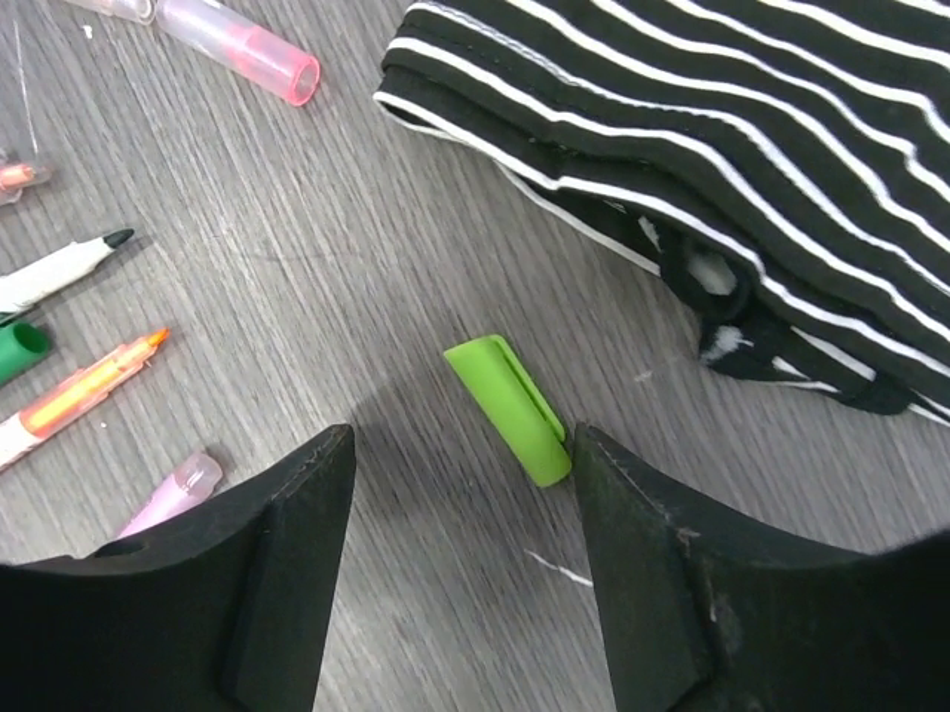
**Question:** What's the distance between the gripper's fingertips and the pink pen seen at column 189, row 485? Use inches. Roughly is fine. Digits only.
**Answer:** 3

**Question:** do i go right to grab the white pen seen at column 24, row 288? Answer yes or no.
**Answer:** no

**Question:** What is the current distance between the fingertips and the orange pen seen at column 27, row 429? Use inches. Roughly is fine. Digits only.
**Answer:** 4

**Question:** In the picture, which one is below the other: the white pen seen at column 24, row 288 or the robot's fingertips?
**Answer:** the robot's fingertips

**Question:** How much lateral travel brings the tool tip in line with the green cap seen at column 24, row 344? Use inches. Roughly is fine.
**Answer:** 4 left

